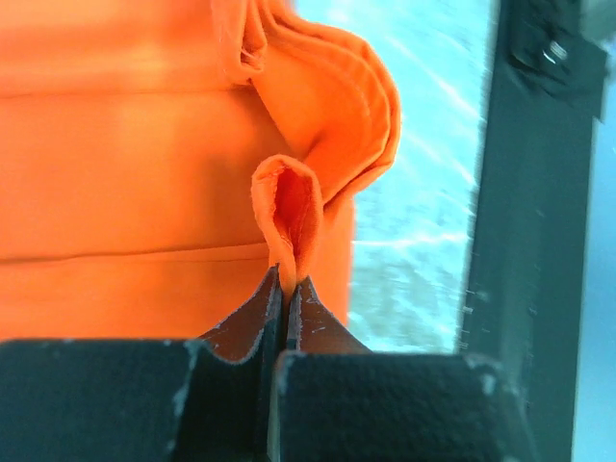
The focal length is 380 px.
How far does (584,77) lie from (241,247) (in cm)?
33.2

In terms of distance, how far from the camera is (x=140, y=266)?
0.654 feet

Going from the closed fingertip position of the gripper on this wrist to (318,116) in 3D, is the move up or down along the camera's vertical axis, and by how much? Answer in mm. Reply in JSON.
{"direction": "up", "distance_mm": 74}

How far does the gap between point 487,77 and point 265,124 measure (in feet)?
0.629

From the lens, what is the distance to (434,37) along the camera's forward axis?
0.277 m

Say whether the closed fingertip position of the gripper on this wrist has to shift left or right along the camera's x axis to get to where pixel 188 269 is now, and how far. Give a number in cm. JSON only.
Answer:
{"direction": "left", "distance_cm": 5.9}

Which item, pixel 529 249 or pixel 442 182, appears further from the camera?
pixel 529 249

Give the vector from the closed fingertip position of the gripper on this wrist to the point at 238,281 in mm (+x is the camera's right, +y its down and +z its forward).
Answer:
(-32, 9, 62)

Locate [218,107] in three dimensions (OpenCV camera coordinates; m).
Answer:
(-0.050, -0.072, 0.214)

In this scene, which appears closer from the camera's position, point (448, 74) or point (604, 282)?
point (448, 74)

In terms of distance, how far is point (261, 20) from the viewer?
6.06 inches

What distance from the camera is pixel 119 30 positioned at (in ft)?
0.658

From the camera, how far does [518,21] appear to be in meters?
0.299

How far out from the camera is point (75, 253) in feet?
0.628

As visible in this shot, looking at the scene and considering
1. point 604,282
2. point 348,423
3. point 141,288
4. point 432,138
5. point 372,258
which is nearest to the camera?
point 348,423

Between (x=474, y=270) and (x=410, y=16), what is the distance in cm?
19.1

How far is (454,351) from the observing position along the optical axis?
0.886 ft

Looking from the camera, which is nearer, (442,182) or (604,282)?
(442,182)

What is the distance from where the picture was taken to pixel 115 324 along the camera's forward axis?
191 mm

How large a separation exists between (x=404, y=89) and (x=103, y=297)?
0.232 meters

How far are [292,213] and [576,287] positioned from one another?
0.949 feet

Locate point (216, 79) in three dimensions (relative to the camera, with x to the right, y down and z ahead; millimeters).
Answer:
(-51, -87, 212)

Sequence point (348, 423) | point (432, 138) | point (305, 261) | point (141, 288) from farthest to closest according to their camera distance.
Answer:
point (432, 138)
point (141, 288)
point (305, 261)
point (348, 423)

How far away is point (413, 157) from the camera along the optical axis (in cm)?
26.6

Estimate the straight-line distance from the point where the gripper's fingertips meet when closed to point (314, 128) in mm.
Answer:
79

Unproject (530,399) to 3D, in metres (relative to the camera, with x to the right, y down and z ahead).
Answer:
(0.173, 0.128, 0.287)

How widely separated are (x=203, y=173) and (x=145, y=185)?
0.102 ft
